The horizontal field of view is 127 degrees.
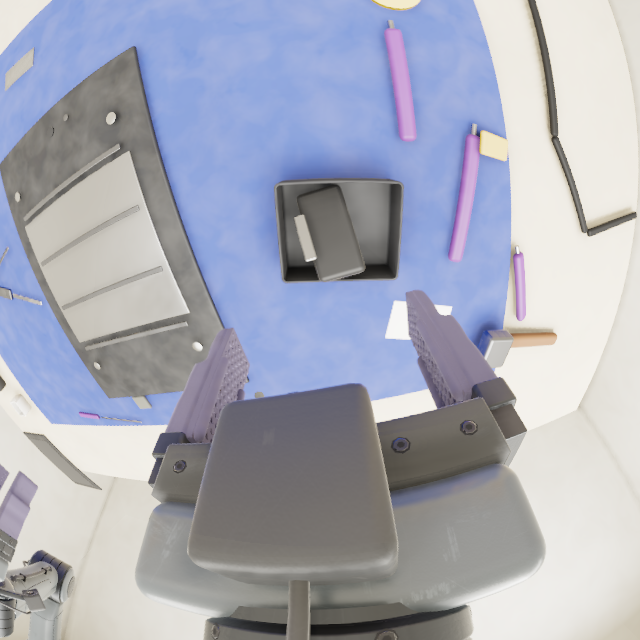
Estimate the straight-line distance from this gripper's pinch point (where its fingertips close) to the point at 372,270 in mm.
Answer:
196

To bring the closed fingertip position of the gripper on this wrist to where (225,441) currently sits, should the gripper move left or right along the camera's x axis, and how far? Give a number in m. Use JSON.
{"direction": "left", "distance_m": 0.019}

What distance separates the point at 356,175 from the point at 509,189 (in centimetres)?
20.6

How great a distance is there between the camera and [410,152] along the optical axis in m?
0.278

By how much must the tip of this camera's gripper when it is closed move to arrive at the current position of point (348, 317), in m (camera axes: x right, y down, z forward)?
(0.037, -0.009, 0.231)

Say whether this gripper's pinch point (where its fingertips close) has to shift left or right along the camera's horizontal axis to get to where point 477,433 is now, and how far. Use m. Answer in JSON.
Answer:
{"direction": "right", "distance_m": 0.037}

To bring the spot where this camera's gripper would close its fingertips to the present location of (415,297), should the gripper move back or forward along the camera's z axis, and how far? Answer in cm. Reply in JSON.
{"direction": "back", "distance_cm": 1.9}

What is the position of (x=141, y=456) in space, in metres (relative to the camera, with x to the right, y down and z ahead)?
(-0.484, 0.370, 0.616)

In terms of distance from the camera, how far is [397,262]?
0.992 ft

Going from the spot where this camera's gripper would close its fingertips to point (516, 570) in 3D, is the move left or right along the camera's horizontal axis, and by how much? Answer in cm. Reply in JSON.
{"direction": "right", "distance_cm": 3.5}

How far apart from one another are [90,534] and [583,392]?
3.558m

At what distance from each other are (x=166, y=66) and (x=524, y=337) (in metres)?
0.644

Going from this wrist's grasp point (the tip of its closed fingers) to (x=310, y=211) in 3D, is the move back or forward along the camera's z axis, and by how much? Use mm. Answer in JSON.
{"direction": "forward", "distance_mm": 129}

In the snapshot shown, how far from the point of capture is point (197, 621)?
1.034m

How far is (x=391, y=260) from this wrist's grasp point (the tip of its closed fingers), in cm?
20.3

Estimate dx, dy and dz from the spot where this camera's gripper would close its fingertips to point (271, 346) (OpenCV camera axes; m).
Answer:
(-0.072, 0.032, 0.255)

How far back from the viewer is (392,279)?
312 millimetres

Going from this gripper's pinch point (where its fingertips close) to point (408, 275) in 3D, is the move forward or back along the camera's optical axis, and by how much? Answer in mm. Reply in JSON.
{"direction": "forward", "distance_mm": 200}

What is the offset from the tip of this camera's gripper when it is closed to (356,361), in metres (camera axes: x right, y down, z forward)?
(0.054, 0.057, 0.271)

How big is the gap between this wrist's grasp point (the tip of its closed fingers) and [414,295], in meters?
0.053
